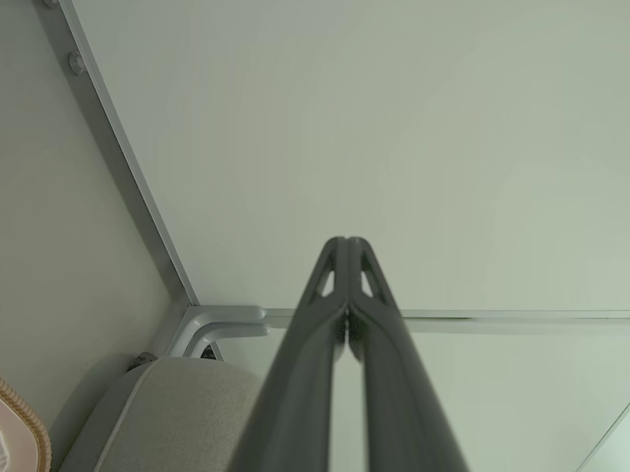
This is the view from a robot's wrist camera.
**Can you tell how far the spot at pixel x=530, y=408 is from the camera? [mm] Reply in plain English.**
The distance from the camera to the spot at pixel x=530, y=408 is 966 mm.

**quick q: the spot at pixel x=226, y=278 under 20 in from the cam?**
no

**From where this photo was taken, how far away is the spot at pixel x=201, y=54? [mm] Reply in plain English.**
Along the camera's viewing axis, the spot at pixel x=201, y=54 is 529 mm out.

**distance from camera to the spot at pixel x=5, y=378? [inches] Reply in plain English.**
The spot at pixel x=5, y=378 is at a depth of 19.6 in.

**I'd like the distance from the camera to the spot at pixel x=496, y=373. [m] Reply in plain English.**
The spot at pixel x=496, y=373 is at a depth of 0.886 m.

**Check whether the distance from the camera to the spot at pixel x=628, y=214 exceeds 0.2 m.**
yes

